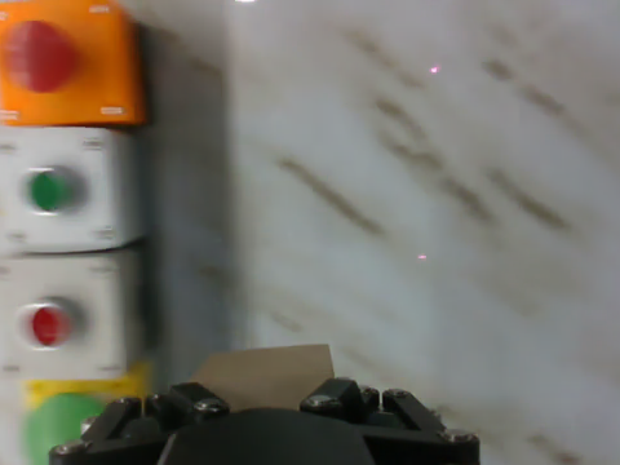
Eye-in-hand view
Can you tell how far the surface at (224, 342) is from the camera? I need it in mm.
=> Approximately 422 mm.
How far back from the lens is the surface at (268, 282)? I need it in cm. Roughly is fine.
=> About 42 cm from the camera.
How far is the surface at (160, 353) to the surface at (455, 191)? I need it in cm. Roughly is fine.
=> About 24 cm apart.
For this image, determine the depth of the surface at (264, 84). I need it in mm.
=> Estimated at 399 mm.
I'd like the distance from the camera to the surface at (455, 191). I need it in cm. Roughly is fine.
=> Approximately 41 cm.
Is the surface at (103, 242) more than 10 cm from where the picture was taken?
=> yes
